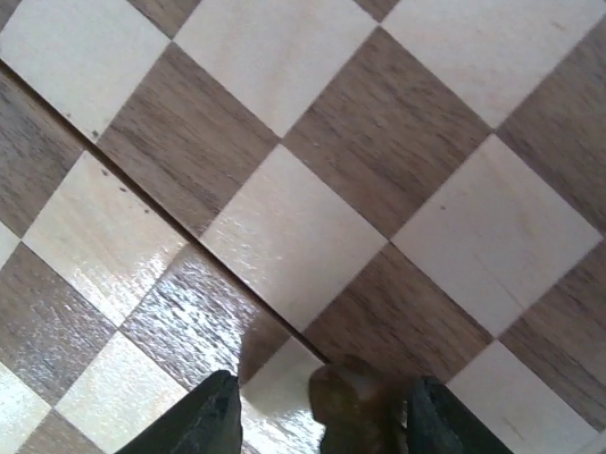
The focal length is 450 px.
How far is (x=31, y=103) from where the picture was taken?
10.1 centimetres

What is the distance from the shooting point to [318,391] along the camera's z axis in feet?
0.32

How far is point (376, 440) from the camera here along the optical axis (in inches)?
3.62

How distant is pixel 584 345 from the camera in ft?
0.29

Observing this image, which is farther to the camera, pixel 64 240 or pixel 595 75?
pixel 64 240

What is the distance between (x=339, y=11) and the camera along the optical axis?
88mm

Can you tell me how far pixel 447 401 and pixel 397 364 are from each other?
21mm

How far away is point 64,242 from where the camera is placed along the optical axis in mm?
104

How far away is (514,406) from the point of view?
0.305 ft

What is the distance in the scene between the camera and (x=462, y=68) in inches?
3.37

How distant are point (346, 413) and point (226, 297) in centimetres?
3.6

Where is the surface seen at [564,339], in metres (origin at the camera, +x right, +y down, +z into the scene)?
(0.055, 0.024, 0.089)

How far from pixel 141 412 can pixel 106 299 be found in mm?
29

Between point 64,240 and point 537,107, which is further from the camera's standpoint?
point 64,240

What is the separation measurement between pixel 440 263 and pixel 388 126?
0.03 metres

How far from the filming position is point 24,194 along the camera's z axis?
0.10 metres

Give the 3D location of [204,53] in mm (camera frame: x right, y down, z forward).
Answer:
(-20, -36, 93)

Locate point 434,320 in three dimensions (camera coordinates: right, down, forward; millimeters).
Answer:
(28, 20, 93)

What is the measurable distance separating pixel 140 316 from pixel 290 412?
0.04 metres

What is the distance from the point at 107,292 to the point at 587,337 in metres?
0.11
